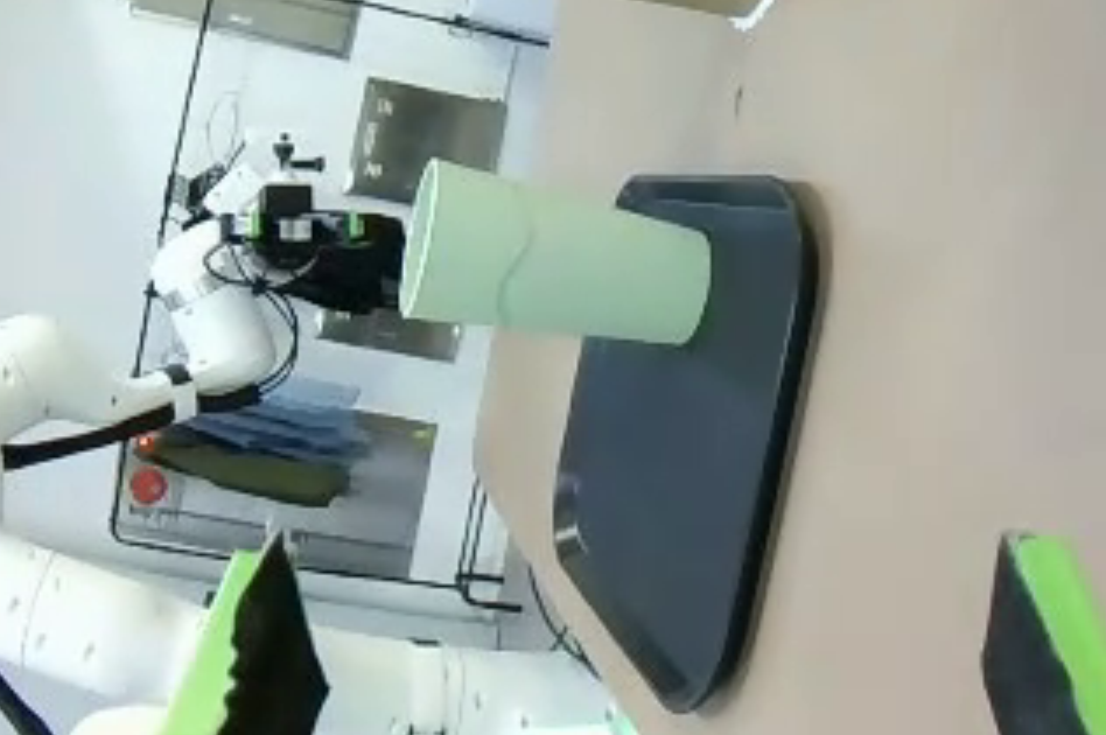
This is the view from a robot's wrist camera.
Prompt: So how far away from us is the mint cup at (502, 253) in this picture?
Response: Approx. 64.0 centimetres.

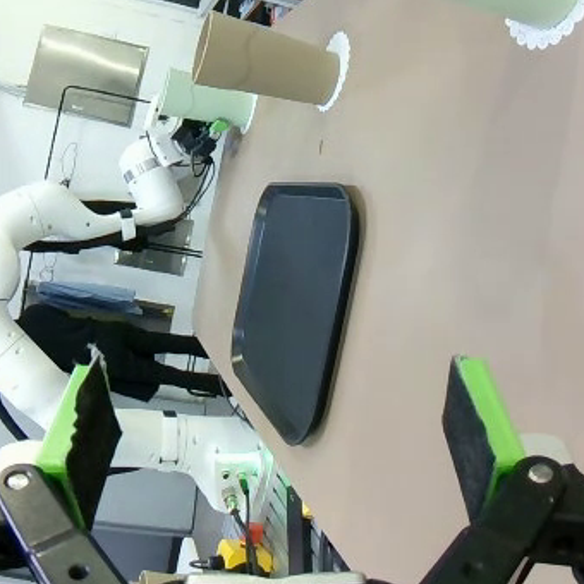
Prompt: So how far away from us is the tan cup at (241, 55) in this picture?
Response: Approx. 65.1 centimetres.

